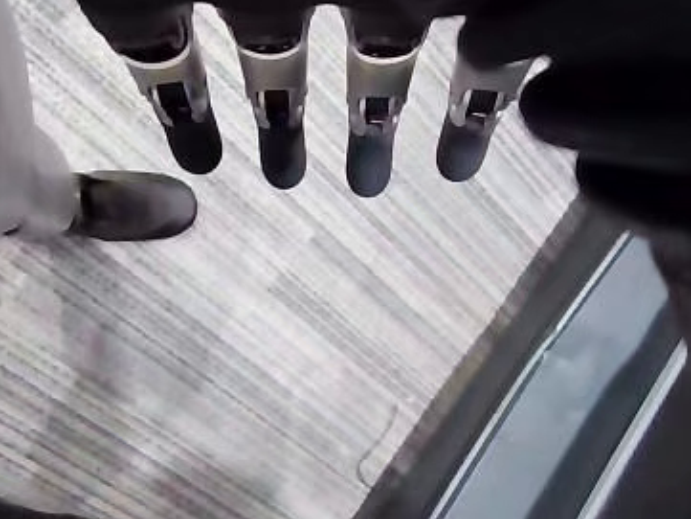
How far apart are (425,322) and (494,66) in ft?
2.056

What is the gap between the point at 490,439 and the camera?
595mm

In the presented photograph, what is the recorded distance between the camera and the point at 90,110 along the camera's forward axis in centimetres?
56.8

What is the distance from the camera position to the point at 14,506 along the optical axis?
0.525 meters

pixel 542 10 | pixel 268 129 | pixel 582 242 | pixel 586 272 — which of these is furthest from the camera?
pixel 582 242

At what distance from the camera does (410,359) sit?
2.261ft

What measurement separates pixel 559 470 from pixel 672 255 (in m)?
0.628

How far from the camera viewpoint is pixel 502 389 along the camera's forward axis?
2.047 ft

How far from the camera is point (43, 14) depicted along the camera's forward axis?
0.555 meters

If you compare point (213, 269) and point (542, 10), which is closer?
point (542, 10)

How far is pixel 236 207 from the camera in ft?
2.027

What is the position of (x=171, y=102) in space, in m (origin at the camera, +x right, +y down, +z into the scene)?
(-0.040, -0.036, 0.140)

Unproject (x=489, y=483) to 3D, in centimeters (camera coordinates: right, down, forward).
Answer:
(15.0, 23.5, 59.1)

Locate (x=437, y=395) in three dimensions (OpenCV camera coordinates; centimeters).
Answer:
(11.3, 16.8, 70.4)

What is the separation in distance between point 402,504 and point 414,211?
0.335 meters

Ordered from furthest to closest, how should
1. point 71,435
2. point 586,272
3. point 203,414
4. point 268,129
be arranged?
point 586,272 > point 203,414 > point 71,435 > point 268,129

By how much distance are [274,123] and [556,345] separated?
544mm

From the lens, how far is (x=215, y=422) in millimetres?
599

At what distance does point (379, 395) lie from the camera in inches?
26.55

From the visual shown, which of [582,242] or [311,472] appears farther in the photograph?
[582,242]

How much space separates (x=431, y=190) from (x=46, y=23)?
41.8 cm

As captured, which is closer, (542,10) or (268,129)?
(542,10)

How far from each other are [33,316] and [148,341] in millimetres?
104
